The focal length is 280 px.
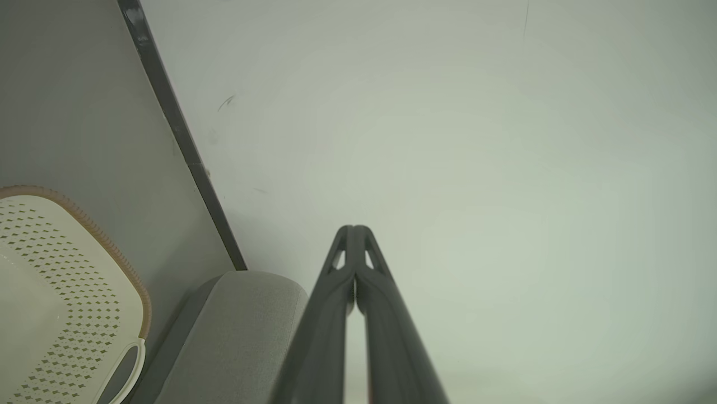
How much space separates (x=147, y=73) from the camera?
62.9cm

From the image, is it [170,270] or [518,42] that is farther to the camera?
[170,270]

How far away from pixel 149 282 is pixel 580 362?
177.4 centimetres

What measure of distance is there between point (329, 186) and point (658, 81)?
866 mm

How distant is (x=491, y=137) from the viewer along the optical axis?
0.71 m

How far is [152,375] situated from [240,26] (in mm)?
739

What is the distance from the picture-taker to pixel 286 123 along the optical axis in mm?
701

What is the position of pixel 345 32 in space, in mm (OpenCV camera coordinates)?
(-27, -356, 594)

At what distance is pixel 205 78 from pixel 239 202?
1.165 ft

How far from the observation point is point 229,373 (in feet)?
1.70

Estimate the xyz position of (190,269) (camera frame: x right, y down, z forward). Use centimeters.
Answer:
(-50.4, 22.1, 81.4)

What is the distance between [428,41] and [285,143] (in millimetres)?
422

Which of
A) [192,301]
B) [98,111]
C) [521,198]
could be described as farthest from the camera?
[521,198]

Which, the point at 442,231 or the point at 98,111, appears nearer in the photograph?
the point at 98,111

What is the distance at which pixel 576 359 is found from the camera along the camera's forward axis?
1.24 meters

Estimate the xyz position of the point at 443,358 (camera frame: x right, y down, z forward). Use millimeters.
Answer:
(395, 758, 1259)

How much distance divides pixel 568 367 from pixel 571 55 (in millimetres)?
1437

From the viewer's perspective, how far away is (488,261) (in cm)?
93.2

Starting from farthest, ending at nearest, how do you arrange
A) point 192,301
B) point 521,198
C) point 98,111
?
point 521,198 → point 192,301 → point 98,111

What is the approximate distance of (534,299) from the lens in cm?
102.2

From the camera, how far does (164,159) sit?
71.8 cm

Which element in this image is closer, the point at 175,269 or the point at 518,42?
the point at 518,42

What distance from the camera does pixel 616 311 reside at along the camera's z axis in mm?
1050
